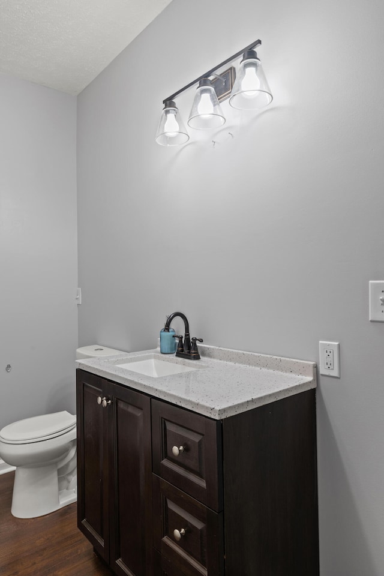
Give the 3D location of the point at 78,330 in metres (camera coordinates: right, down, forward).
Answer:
(-0.91, 0.34, 3.05)

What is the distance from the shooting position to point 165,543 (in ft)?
3.97

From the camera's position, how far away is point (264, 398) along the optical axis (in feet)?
3.72

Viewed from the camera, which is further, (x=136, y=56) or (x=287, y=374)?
(x=136, y=56)

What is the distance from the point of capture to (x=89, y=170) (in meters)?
2.86

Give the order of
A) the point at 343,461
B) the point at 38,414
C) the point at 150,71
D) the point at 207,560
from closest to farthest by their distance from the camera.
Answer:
the point at 207,560, the point at 343,461, the point at 150,71, the point at 38,414

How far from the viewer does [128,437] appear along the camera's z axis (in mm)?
1407

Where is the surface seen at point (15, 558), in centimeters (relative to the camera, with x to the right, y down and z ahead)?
(-82, 126, 177)

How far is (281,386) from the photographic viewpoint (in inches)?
49.0

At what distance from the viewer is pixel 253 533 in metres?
1.08

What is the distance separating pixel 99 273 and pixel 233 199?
1.40 metres

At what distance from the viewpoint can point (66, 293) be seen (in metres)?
3.00

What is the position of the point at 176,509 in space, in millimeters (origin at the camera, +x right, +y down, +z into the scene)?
(-49, 682, 1176)

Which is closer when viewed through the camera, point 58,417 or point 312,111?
point 312,111

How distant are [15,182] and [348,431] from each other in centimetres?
265

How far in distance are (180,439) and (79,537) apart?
1.24 meters

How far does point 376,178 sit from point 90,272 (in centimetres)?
215

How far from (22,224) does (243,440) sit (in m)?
2.39

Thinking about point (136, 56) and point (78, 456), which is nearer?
point (78, 456)

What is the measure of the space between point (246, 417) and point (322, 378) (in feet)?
1.32

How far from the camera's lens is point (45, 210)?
2.90 metres

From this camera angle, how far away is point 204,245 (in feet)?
6.01

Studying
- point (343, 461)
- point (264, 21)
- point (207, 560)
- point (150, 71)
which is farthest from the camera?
point (150, 71)
